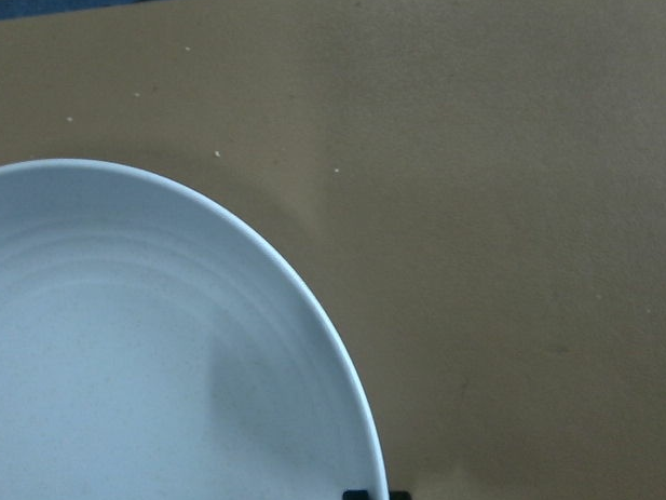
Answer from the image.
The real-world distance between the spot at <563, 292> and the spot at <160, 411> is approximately 145 mm.
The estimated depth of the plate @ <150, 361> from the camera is 181 mm.
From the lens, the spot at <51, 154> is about 197 mm away.
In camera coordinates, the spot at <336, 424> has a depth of 163 mm.
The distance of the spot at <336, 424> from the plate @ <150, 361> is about 72 mm.
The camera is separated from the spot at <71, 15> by 200 mm.
